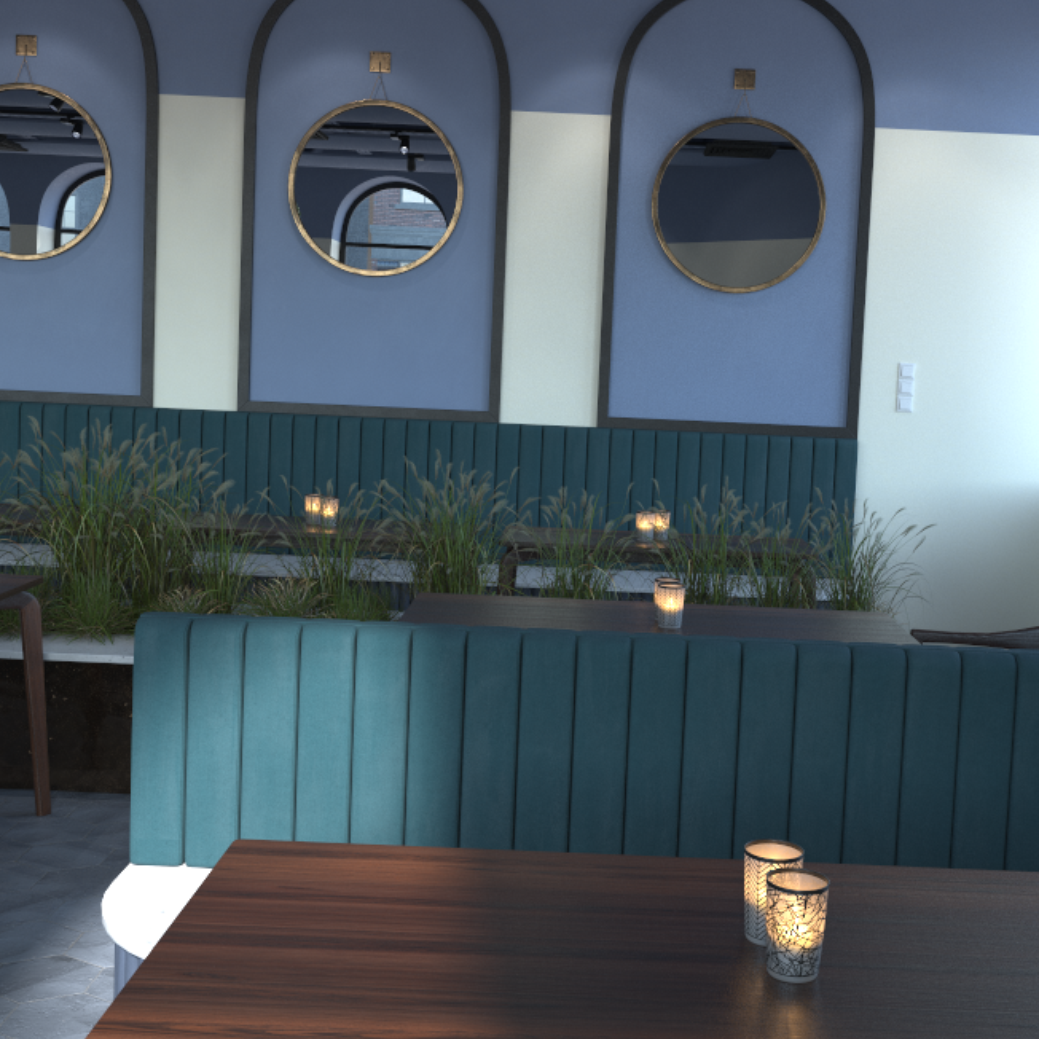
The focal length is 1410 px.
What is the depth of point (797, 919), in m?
1.720
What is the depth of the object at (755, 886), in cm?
186.3
